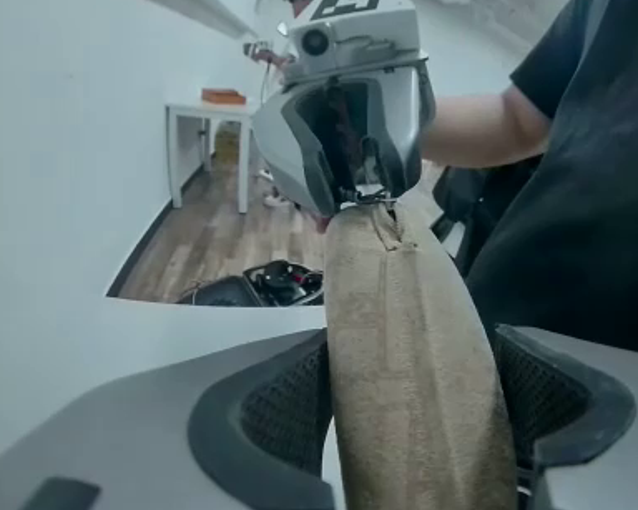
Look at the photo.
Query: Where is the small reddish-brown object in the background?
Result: It is on top of the white table.
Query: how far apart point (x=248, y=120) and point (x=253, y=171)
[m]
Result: ~1.14 m
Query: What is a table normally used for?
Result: Putting things on
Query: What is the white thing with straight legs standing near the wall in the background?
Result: It is a white table.
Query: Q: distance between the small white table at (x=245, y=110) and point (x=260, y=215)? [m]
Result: ~0.82 m
